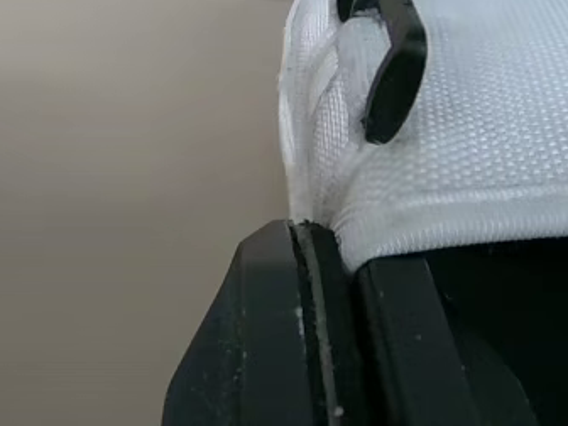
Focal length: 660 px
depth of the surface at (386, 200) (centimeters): 8
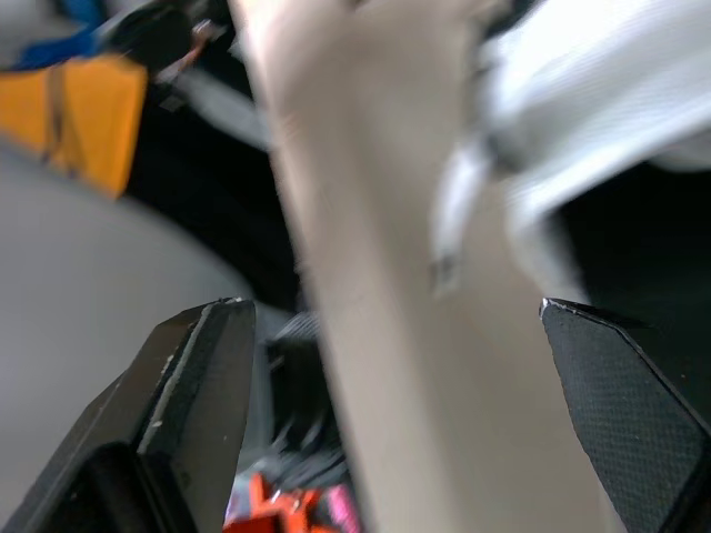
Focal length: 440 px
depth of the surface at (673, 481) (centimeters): 6
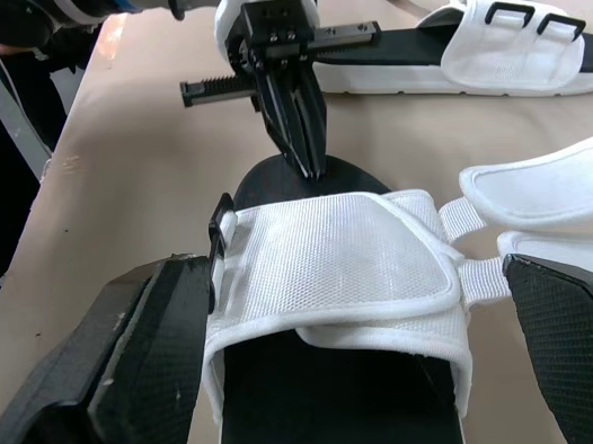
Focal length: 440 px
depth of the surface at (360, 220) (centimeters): 17
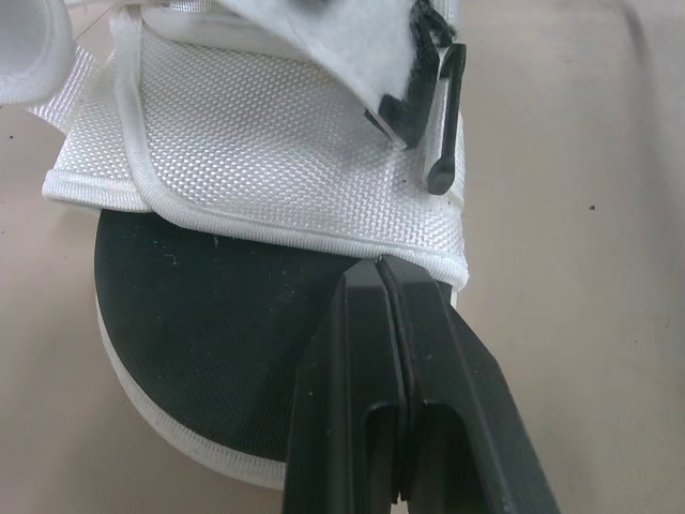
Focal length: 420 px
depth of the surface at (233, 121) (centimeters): 11
